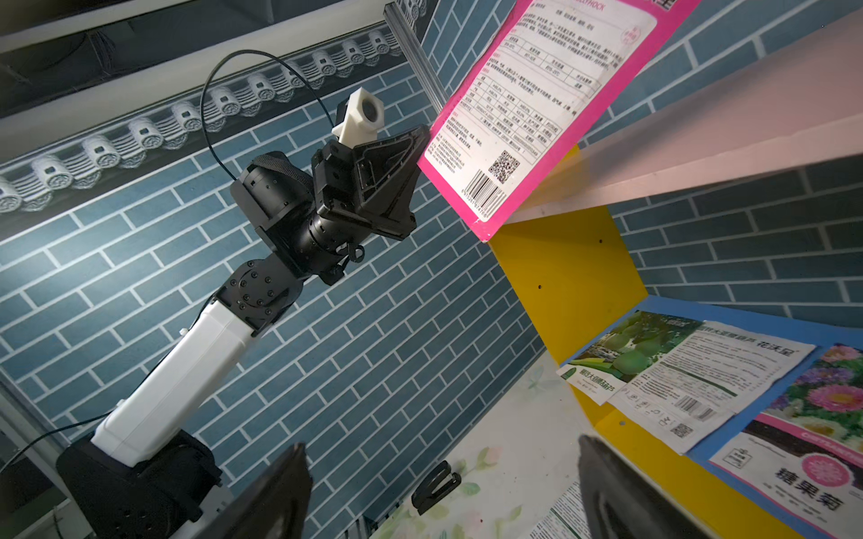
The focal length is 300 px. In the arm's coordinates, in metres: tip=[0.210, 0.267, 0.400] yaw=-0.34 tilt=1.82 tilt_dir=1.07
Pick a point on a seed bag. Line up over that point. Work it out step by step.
Seed bag: pixel (536, 108)
Going straight down, the gripper lands: below the picture
Error right in the picture ≈ 0.128 m
Error up in the picture ≈ 0.131 m
Picture right, in the arm's axes = (cos(yaw), sin(yaw)) = (cos(-0.34), sin(-0.34)) = (0.943, -0.333)
Picture up, in the arm's axes = (-sin(yaw), cos(yaw)) = (0.333, 0.943)
Move = error right × picture right + error up × picture up = 0.128 × (0.943, -0.333) + 0.131 × (0.333, 0.943) = (0.164, 0.081) m
New position = tip + move = (0.210, 0.267) + (0.164, 0.081) = (0.374, 0.348) m
Length of the move = √(0.164² + 0.081²) = 0.183 m
Lined up already (within 0.02 m)? 0.183 ≥ 0.02, so no
